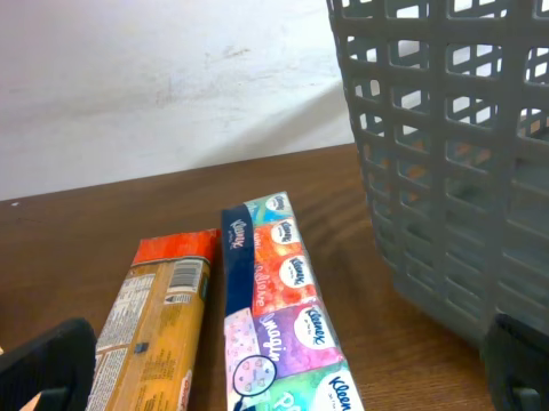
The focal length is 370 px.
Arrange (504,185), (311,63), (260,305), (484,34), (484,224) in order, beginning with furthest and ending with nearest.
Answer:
(311,63), (260,305), (484,224), (504,185), (484,34)

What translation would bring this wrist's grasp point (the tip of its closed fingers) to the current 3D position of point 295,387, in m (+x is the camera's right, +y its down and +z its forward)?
(0.006, 0.070, 0.115)

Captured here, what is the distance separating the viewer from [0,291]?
1.437ft

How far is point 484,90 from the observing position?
0.469ft

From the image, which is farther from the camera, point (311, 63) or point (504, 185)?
point (311, 63)

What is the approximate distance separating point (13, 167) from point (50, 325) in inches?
15.04

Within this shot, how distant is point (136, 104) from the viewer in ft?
1.923

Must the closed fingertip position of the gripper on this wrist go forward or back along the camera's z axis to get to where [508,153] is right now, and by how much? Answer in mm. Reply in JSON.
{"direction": "forward", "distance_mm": 54}

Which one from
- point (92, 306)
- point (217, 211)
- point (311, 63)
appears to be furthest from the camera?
point (311, 63)

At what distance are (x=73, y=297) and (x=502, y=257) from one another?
0.403m

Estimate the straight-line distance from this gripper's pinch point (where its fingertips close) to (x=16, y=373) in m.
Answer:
0.058

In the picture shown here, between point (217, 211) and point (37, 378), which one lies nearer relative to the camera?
point (37, 378)

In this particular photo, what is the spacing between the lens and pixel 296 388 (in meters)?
0.209

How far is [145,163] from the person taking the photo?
0.637m

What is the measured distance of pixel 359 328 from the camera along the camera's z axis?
30.1 cm

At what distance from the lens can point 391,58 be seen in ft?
0.603

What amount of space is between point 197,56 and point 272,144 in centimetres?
17.5

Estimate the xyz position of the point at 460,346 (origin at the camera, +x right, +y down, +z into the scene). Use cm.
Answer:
(14.0, 10.7, 26.8)

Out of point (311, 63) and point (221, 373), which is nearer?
point (221, 373)

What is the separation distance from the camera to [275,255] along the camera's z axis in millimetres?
313

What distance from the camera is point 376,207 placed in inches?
10.51

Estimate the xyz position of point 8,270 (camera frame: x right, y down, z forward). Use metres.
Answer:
(-0.323, 0.079, 0.475)

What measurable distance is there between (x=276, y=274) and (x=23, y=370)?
0.228 meters

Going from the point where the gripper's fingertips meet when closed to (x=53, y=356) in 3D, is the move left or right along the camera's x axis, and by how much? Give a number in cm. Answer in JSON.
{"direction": "left", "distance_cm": 5.1}

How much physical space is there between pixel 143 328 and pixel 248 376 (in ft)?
0.406

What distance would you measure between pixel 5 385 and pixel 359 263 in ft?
1.082

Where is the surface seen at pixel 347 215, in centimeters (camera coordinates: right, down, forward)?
(8.8, 1.2, 44.2)
